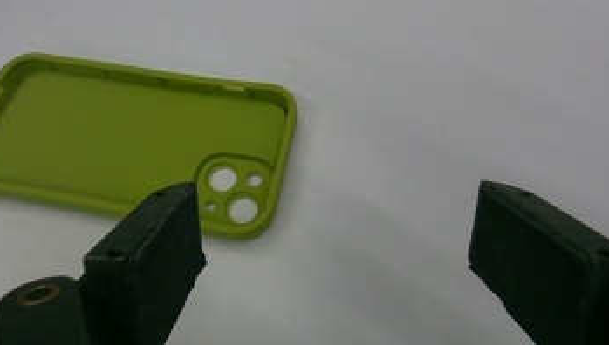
line length the case at 121,140 to the point at 110,136 (mm): 6
line length the point at 430,337 to the point at 465,93 (mm): 120
line length the point at 588,324 to the point at 266,166 (mm): 134
line length the point at 355,49 to the point at 27,51 (mm): 186
which nearer the case at 121,140 or the point at 27,51: case at 121,140
